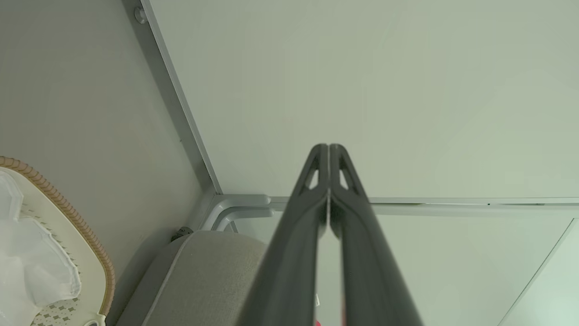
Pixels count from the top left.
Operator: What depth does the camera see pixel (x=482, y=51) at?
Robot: The depth is 0.561m.
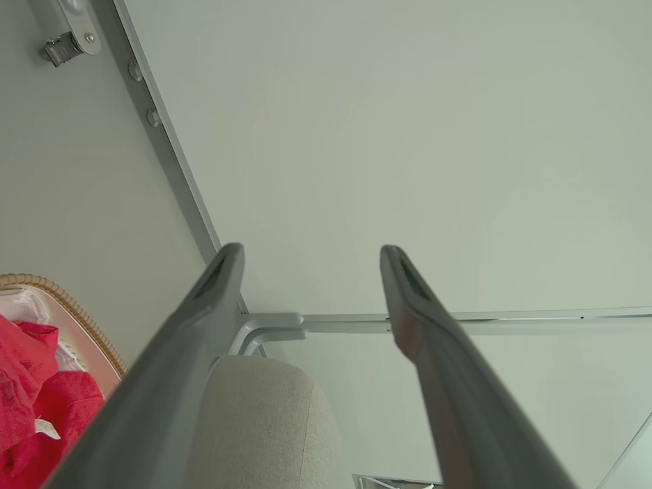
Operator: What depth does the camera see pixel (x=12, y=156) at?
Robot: The depth is 0.455m.
